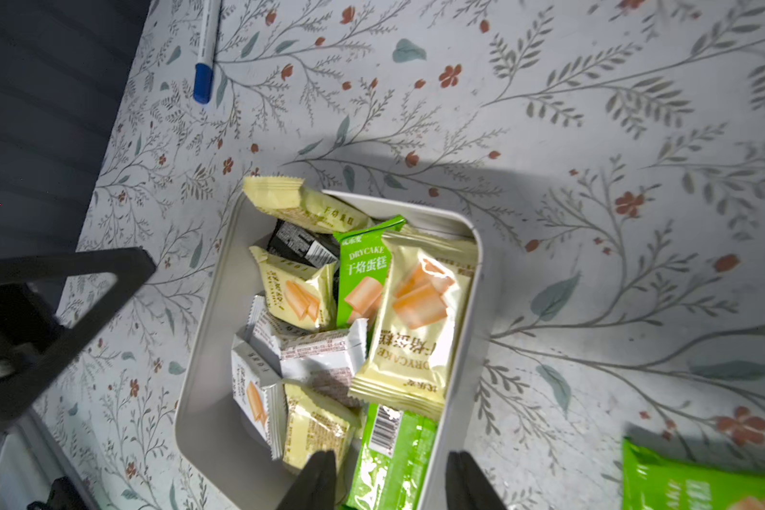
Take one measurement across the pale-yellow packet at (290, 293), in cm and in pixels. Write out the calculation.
Actual span ≈ 4.1 cm
Edges: (284, 320), (297, 263)
Span in pixels = √((297 - 284)² + (320 - 263)²) = 58 px
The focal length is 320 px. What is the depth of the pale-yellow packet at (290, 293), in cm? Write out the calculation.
Depth = focal length × actual span / span in pixels = 320 × 4.1 / 58 = 22.6 cm
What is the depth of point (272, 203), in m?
0.193
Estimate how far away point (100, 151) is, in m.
0.488
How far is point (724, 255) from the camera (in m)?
0.155
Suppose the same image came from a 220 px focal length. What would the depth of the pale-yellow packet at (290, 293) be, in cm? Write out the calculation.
Depth = focal length × actual span / span in pixels = 220 × 4.1 / 58 = 15.6 cm
